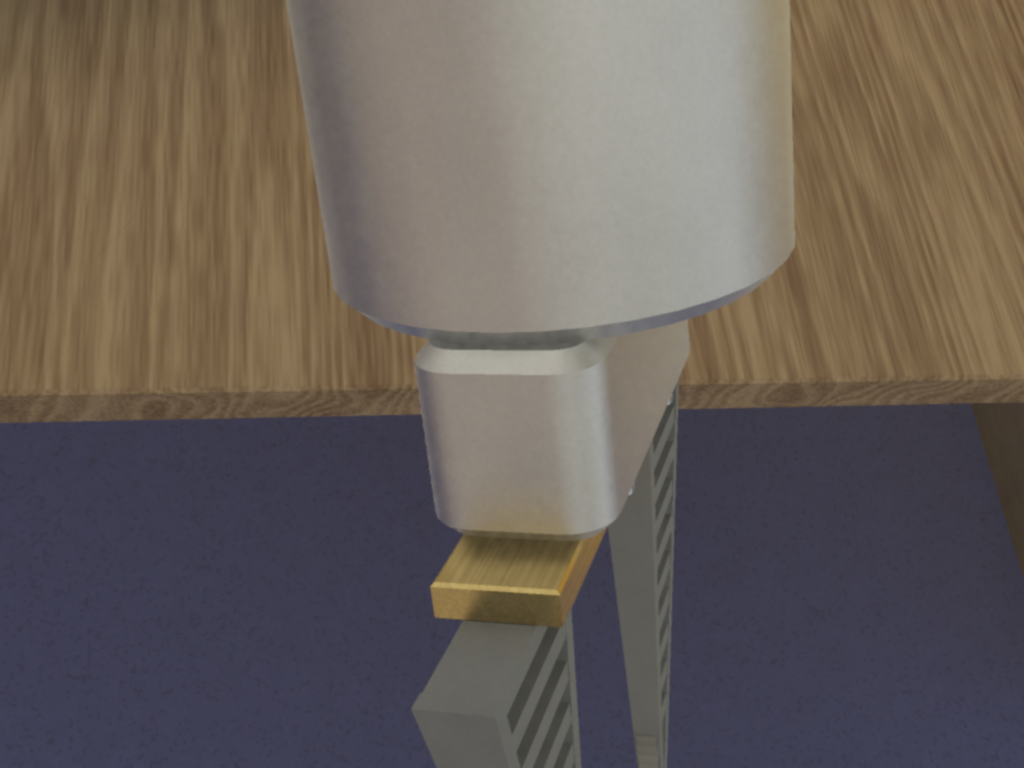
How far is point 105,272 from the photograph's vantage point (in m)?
0.593

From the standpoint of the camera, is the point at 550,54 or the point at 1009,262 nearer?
the point at 550,54

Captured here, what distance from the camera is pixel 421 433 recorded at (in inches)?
54.71

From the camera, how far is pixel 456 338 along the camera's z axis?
18.0 centimetres

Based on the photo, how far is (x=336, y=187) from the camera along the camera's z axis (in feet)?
0.602

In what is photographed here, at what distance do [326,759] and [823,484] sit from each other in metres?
0.613

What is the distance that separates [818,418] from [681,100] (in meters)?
1.354

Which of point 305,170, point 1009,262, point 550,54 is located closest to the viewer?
point 550,54

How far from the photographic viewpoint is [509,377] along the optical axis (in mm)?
176

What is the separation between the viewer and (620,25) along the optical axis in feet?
0.524

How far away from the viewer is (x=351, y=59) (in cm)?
17.0

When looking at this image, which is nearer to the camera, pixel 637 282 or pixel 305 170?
pixel 637 282

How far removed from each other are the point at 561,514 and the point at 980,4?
2.281 ft

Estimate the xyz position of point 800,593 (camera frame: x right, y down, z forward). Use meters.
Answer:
(0.304, 0.221, 1.370)

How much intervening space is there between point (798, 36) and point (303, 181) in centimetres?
30.0

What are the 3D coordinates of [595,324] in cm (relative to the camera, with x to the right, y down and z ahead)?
(1.1, -0.8, 17.4)

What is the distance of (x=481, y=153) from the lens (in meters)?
0.166

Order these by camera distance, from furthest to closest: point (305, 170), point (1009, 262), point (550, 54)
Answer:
point (1009, 262)
point (305, 170)
point (550, 54)

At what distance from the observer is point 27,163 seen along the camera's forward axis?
61.5cm

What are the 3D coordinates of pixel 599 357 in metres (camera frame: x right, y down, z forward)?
(0.012, -0.004, 0.177)

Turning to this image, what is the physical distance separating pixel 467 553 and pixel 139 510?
1176mm
